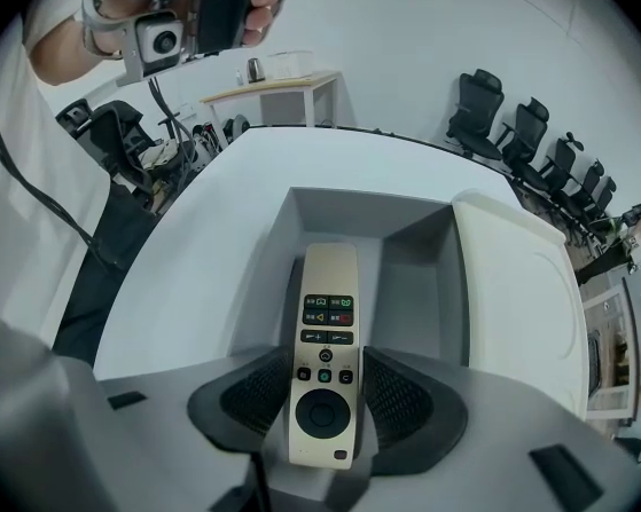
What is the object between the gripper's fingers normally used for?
Controlling a device remotely

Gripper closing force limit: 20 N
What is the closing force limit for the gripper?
20 N

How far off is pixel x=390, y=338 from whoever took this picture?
It's 12.3 cm away.

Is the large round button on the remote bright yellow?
No, the large round button is dark, not bright yellow.

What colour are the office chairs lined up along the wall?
Black

